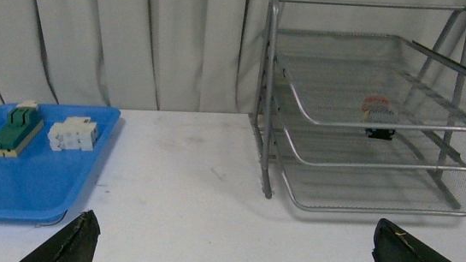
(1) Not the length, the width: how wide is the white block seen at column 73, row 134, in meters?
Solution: 0.085m
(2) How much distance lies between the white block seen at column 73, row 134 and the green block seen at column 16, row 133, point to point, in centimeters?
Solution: 10.2cm
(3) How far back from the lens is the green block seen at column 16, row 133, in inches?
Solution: 23.5in
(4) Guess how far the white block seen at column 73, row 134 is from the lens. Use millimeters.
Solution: 595mm
